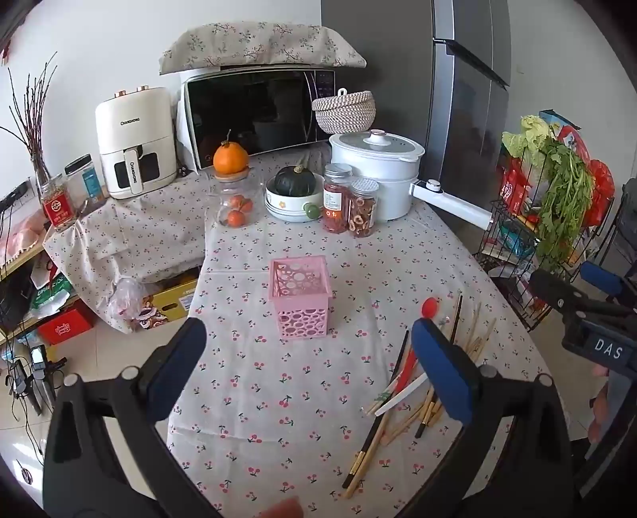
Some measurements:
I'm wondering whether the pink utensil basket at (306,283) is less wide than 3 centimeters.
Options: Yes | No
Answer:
No
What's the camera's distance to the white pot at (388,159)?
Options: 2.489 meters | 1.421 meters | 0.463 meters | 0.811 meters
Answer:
0.463 meters
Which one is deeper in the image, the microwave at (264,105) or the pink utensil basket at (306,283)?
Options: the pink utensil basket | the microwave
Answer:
the microwave
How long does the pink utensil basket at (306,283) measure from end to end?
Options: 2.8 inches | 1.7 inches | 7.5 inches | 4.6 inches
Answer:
4.6 inches
